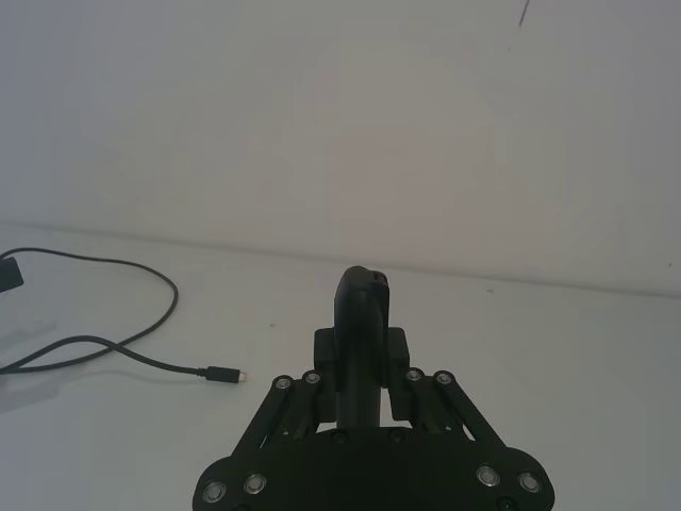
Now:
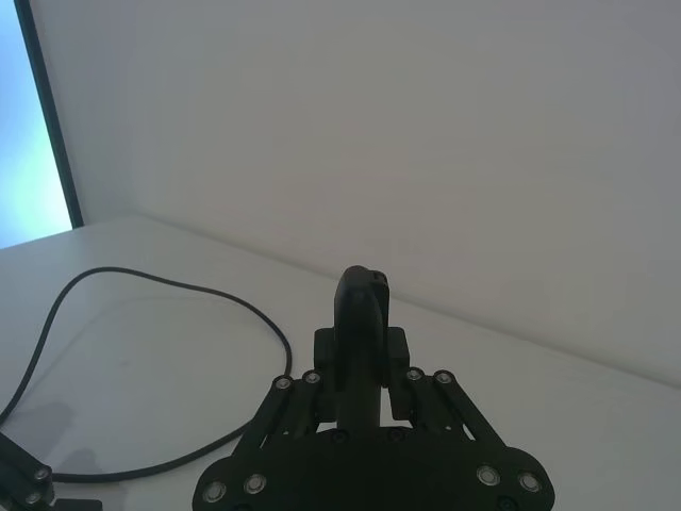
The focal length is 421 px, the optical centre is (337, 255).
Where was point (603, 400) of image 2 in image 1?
hidden
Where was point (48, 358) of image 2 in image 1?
out of view
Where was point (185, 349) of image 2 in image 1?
[98, 297]
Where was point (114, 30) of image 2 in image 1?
out of view
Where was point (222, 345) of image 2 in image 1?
[127, 291]
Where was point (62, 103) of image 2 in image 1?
out of view
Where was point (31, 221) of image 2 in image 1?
out of view
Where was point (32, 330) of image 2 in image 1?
out of view
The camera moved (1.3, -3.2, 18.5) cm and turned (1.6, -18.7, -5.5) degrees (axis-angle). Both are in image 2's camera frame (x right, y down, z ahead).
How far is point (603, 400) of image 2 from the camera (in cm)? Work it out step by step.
In image 1: hidden, so can't triangulate
Estimated depth ≈ 31.6 cm
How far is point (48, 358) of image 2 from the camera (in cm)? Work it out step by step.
In image 1: out of view, so can't triangulate
Estimated depth ≈ 32.8 cm
